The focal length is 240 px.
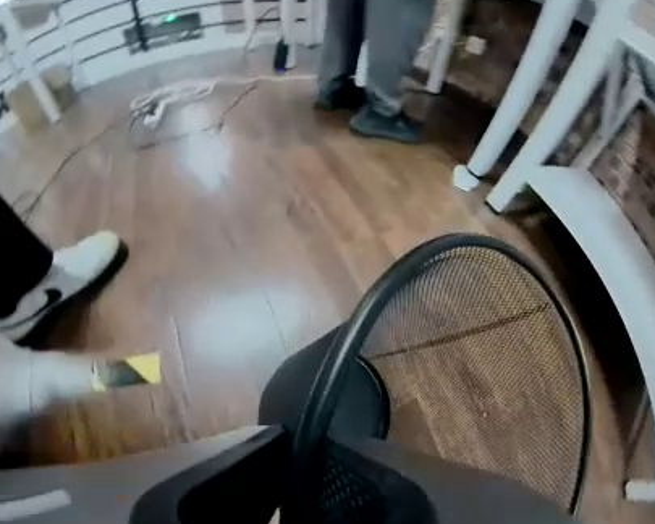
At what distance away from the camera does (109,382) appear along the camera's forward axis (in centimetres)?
29.4

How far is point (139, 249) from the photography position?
449 millimetres

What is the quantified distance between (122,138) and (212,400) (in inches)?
38.32

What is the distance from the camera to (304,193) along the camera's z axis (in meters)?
0.595

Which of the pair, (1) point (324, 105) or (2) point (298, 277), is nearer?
(2) point (298, 277)

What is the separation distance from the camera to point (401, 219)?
0.594m

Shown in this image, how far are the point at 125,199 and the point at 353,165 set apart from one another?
620mm

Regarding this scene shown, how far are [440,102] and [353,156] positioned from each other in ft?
2.591

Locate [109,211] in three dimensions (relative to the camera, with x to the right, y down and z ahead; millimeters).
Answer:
(-556, -161, 504)

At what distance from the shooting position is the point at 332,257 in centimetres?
50.2

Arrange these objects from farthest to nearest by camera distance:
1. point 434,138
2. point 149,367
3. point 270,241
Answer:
point 434,138
point 270,241
point 149,367

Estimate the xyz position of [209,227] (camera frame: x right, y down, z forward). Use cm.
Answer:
(-25.3, -8.3, 50.2)

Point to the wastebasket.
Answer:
(492, 371)

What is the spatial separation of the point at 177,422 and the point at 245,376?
136 millimetres

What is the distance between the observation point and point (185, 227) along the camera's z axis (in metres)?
0.495

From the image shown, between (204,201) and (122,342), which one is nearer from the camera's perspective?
(122,342)

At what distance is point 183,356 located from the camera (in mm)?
343

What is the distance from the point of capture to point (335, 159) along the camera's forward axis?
693 millimetres
